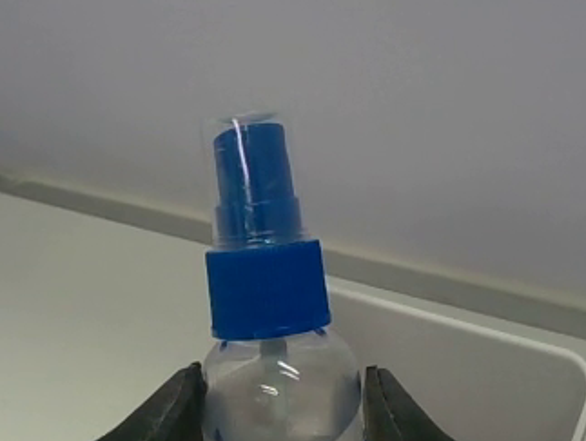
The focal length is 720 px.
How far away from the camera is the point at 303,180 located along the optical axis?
1.500 ft

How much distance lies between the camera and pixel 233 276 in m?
0.132

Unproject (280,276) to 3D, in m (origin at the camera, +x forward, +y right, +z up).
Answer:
(0.131, -0.002, -0.010)

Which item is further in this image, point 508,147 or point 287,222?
point 508,147

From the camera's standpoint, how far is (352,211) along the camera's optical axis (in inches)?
17.66

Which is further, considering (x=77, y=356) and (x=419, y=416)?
(x=77, y=356)

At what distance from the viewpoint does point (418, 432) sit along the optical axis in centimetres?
10.4

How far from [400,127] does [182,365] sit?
0.576 feet

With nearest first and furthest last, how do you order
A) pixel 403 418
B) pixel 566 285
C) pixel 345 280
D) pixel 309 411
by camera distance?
pixel 403 418, pixel 309 411, pixel 566 285, pixel 345 280

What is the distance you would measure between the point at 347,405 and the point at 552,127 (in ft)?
0.836

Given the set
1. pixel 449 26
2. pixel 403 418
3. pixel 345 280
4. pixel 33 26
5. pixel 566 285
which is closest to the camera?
pixel 403 418

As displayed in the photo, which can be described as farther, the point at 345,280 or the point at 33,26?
the point at 33,26

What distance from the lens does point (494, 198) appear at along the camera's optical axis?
0.388m

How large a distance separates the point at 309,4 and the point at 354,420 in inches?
11.56

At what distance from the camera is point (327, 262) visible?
1.520ft

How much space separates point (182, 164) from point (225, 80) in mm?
86

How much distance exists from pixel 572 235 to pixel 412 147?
97 millimetres

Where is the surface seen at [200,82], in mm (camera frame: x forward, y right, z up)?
(461, -58, 85)

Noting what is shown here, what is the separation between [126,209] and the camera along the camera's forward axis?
565 millimetres

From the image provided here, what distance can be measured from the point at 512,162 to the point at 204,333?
19.2cm

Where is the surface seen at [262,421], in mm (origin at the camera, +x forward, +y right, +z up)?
(131, -6, -38)

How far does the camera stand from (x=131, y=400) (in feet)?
1.209

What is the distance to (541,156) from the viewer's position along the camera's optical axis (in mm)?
360
